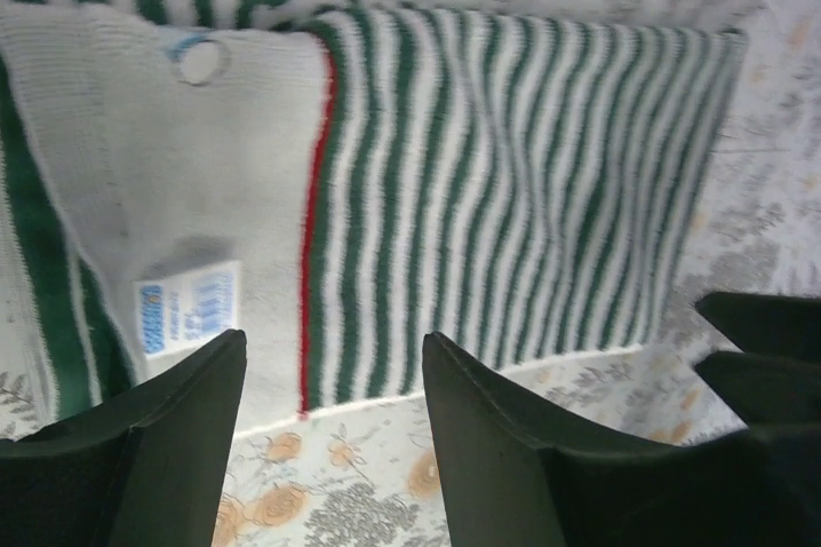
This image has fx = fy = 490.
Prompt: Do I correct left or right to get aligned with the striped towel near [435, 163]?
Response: Right.

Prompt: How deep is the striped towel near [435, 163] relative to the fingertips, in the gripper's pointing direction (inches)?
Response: 4.3 inches.

